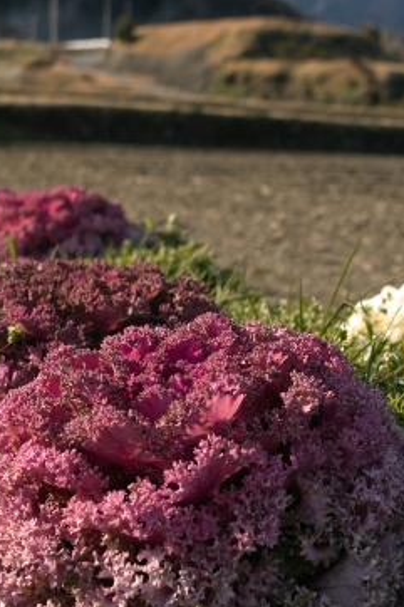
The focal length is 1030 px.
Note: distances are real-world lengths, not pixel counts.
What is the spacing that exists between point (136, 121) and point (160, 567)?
22.0 meters

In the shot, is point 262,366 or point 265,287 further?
point 265,287

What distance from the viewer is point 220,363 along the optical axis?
74.0 inches

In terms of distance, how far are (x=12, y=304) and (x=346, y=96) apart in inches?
1861

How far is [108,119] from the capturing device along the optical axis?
22.9m

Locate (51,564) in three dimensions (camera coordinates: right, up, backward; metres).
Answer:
(-0.24, -0.42, -1.65)

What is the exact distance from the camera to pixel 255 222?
30.9 ft

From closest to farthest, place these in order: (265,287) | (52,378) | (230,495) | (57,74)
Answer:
(230,495) < (52,378) < (265,287) < (57,74)

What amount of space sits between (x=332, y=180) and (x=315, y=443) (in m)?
13.7

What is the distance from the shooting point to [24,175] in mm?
13295

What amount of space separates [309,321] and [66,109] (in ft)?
66.1

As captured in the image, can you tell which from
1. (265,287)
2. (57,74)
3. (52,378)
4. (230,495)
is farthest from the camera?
(57,74)

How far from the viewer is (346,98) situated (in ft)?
158

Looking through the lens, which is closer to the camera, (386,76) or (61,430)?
(61,430)

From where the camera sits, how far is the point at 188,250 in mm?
4360

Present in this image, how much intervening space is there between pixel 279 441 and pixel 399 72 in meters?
53.5

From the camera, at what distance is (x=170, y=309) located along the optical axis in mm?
2496

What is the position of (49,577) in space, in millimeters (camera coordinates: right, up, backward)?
(-252, -452, -1681)

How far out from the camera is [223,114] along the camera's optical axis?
23947 millimetres

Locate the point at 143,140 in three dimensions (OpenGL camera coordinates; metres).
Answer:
(-1.31, 3.63, -23.09)

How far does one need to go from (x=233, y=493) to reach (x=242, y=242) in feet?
20.8

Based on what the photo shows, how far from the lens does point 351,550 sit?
167cm

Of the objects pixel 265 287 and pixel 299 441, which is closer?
pixel 299 441
